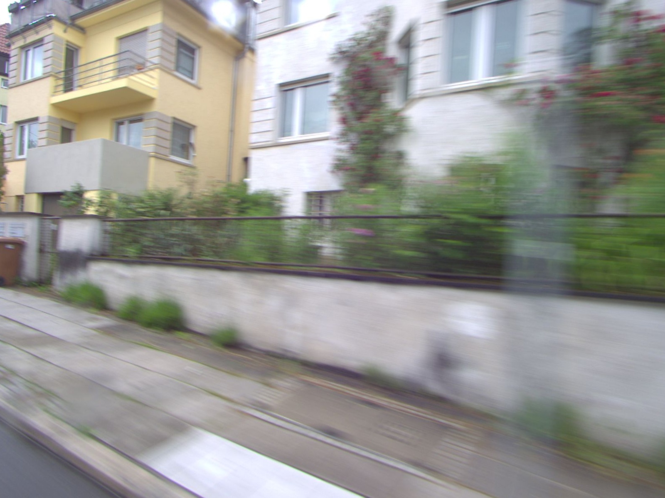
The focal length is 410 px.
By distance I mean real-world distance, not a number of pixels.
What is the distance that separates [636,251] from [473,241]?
54.7 inches

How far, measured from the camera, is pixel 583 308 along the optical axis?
3440mm

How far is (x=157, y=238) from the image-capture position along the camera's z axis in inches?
256

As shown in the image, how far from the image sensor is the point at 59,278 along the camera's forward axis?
24.2 feet

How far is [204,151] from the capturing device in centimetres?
1639

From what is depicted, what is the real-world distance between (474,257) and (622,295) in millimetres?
1290

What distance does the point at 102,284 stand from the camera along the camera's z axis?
22.1 ft

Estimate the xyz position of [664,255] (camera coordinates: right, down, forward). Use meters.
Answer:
(2.77, 0.06, 3.45)

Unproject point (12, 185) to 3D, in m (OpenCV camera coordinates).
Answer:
(-13.19, -2.50, 16.87)

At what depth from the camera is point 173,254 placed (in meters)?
6.35

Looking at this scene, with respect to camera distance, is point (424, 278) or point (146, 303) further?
point (146, 303)

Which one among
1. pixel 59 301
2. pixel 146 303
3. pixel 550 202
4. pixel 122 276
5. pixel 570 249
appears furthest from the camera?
pixel 59 301

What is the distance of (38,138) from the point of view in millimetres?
15937

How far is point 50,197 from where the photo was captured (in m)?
14.8

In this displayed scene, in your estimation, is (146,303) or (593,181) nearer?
(146,303)

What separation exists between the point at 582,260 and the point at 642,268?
1.37ft

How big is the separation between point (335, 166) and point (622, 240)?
24.2 feet

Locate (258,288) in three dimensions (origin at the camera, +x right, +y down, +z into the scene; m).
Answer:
(-0.92, 0.48, 5.10)

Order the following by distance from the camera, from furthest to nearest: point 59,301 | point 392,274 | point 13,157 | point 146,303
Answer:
1. point 13,157
2. point 59,301
3. point 146,303
4. point 392,274

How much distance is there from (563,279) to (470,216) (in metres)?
0.99

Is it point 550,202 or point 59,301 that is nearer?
point 550,202

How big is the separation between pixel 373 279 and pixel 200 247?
3.56m

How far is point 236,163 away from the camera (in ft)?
57.6
